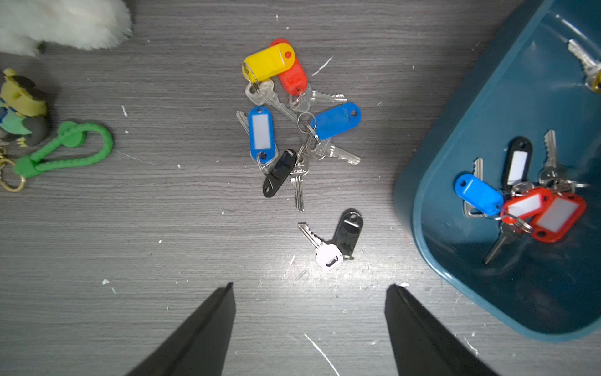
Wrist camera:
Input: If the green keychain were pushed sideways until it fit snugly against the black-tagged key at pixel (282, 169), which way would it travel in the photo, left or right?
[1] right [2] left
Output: [1] right
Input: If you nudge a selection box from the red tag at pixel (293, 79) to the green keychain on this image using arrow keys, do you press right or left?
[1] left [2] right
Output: [1] left
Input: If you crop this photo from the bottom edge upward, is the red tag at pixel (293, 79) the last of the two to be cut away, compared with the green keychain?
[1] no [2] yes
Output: [2] yes
